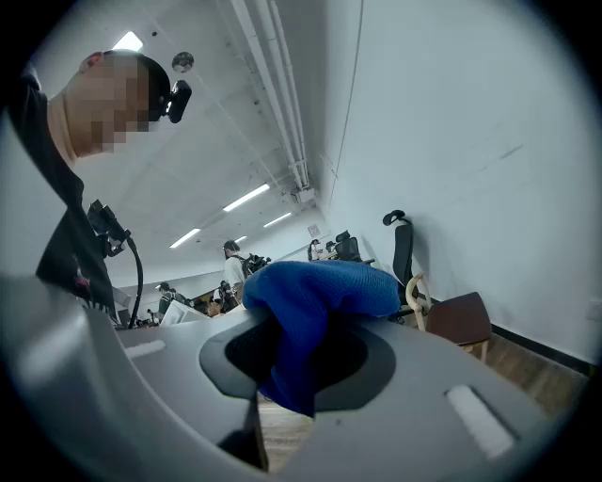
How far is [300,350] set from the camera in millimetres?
79

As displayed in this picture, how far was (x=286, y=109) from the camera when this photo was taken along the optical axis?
1517mm

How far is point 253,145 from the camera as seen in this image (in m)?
2.740

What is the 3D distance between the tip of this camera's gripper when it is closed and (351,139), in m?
1.949

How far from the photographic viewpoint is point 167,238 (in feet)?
11.986

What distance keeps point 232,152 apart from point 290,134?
4.792ft

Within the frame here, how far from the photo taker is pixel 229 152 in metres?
2.625

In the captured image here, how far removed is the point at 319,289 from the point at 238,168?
12.329ft

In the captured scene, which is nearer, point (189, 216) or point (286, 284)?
point (286, 284)

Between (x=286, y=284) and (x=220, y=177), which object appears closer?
(x=286, y=284)

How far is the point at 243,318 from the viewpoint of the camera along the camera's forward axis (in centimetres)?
7.5

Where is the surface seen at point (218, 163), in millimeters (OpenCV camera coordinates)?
(-1808, -1634, 2697)

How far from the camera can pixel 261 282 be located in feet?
0.288

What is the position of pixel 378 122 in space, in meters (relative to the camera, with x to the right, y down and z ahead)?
(0.670, -0.984, 0.942)

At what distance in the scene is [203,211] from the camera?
368.6cm

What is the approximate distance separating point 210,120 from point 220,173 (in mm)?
1275

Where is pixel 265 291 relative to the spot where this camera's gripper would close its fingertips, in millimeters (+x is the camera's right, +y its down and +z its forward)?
(-15, -19, -22)

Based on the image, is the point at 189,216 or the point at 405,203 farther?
the point at 189,216

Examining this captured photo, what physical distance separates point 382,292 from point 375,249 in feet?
8.443

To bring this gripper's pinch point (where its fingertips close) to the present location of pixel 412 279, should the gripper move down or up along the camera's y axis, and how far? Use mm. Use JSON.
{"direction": "down", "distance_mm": 214}

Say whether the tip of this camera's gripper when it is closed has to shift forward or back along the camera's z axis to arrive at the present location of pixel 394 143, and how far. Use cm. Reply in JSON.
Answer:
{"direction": "forward", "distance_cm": 81.5}

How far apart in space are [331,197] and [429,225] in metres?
2.706

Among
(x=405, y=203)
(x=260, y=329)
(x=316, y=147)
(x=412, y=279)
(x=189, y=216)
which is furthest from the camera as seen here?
(x=189, y=216)

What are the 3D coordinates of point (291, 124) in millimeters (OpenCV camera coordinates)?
(-139, -1646, 1770)

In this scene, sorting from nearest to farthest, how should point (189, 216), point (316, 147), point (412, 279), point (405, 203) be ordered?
1. point (412, 279)
2. point (405, 203)
3. point (316, 147)
4. point (189, 216)

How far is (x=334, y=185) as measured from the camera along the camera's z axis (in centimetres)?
290.4

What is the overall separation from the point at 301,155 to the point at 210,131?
180.0cm
